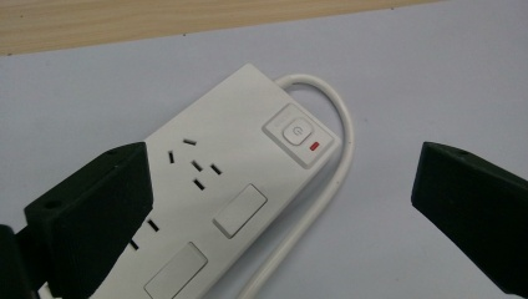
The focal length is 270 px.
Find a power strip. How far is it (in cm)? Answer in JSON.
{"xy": [240, 150], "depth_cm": 15.9}
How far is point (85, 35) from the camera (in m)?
0.225
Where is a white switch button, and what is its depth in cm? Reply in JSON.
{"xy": [298, 131], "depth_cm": 16.5}
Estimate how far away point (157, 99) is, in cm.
19.4
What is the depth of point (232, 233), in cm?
14.0
